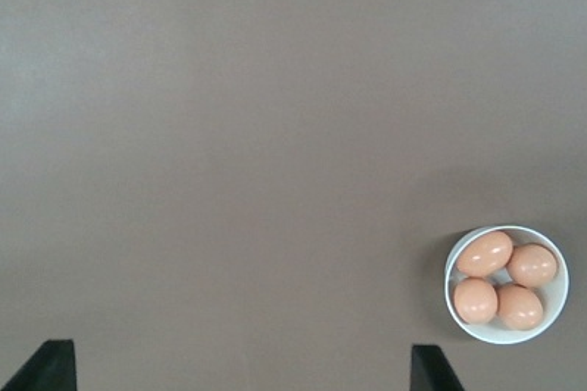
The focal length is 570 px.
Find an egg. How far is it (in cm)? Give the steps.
Location: (486, 253)
Opposite edges: (459, 269), (511, 240)
Span in the image = sqrt((511 - 459)**2 + (269 - 240)**2) = 60 px
True span ~ 5.7 cm
Distance from the camera = focal length * true span / span in the image = 570 * 5.7 / 60 = 54.1 cm
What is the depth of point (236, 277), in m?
0.60
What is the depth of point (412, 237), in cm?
58.7
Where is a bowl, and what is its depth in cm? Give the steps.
Location: (493, 331)
Opposite edges: (445, 284), (568, 284)
Span in the image = 568 - 445 = 123 px
True span ~ 11.6 cm
Distance from the camera = focal length * true span / span in the image = 570 * 11.6 / 123 = 53.8 cm
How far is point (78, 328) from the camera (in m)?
0.61
